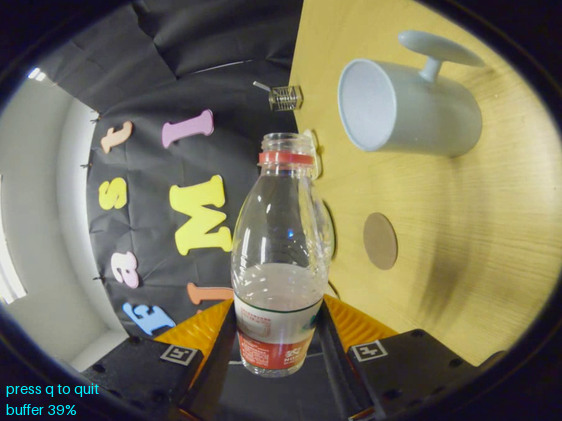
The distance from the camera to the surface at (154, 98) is eighty-six centimetres.
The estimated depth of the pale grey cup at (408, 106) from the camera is nine centimetres.
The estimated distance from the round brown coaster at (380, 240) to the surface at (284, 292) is thirty-one centimetres.
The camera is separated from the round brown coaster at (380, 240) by thirty-five centimetres.
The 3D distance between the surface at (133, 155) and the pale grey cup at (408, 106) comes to one hundred twenty-three centimetres.
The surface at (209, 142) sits eighty-four centimetres from the camera.
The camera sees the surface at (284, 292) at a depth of ten centimetres.
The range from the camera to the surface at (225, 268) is eighty-two centimetres.
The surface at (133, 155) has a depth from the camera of eighty-eight centimetres.
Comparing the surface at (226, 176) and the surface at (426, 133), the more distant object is the surface at (226, 176).
